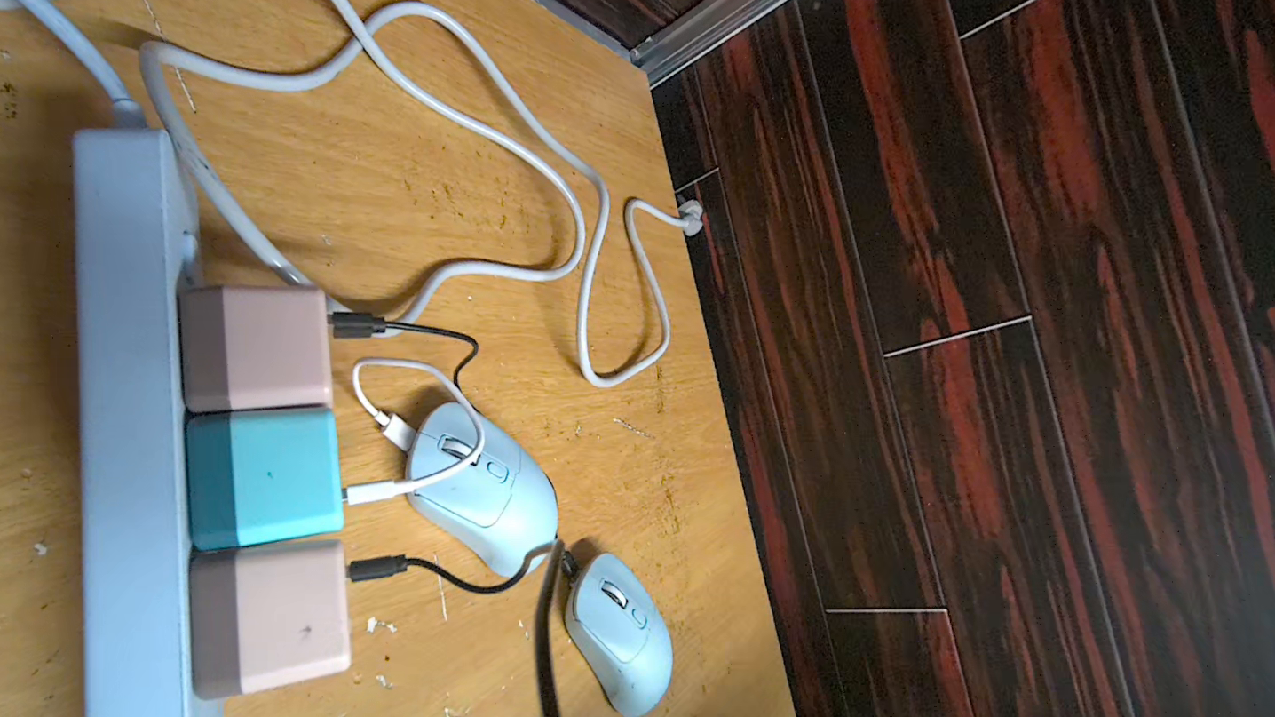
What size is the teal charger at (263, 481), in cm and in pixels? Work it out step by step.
Actual size ≈ 3.8 cm
Edges: (258, 411), (269, 541)
Apparent size = √((269 − 258)² + (541 − 411)²) = 130 px
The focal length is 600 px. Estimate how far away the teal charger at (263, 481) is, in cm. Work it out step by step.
Distance from the camera = focal length × actual size / apparent size = 600 × 3.8 / 130 = 17.5 cm
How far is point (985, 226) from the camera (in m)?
0.498
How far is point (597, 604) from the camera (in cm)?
36.4
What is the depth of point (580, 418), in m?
0.427
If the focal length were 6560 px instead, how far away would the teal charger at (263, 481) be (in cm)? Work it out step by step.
Distance from the camera = focal length × actual size / apparent size = 6560 × 3.8 / 130 = 191.8 cm
